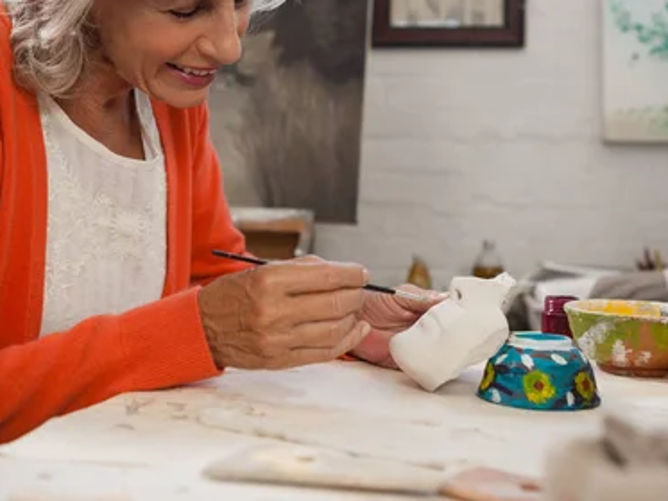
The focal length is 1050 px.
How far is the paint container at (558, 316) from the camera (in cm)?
140.9
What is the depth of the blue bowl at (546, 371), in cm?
106.7
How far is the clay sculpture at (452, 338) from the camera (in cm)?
114.1
